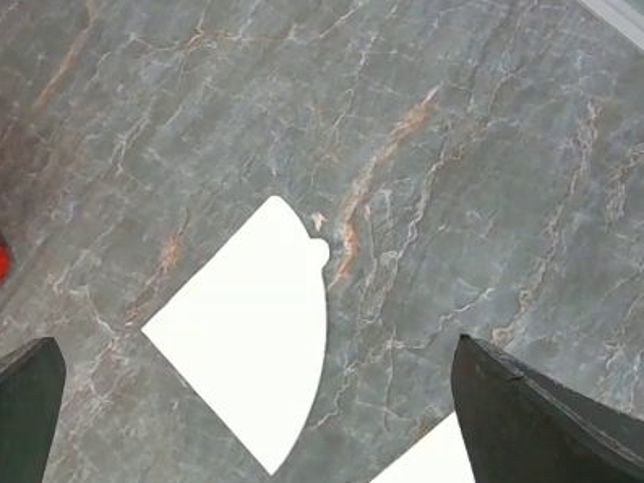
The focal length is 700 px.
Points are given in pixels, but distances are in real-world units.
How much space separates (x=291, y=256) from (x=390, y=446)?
11.9 centimetres

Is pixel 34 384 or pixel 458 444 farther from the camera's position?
pixel 458 444

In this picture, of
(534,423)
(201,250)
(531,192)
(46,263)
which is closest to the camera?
(534,423)

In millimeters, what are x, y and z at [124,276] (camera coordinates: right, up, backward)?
(-125, -22, -432)

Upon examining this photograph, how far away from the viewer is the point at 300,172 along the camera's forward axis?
417 mm

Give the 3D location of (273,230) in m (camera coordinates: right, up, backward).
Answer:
(-0.029, 0.006, -0.411)

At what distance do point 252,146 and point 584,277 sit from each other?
0.204m

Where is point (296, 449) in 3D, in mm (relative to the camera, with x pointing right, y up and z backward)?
(-14, -112, -369)

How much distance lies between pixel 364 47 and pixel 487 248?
0.481 ft

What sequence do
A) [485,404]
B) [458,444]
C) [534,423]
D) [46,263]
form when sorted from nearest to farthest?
[534,423] < [485,404] < [458,444] < [46,263]

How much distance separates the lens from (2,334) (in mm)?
446

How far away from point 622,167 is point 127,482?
31.7 centimetres

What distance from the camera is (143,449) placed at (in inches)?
15.52

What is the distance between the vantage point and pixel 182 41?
47.2cm

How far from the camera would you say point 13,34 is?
523 millimetres

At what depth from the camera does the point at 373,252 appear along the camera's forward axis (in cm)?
39.0

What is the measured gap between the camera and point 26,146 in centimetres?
48.7

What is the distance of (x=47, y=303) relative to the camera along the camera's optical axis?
44.3 centimetres

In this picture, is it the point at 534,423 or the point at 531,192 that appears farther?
the point at 531,192

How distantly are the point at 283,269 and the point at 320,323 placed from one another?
3.9 centimetres

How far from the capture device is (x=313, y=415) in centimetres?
37.2

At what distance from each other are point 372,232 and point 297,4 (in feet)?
0.538

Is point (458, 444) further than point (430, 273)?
No
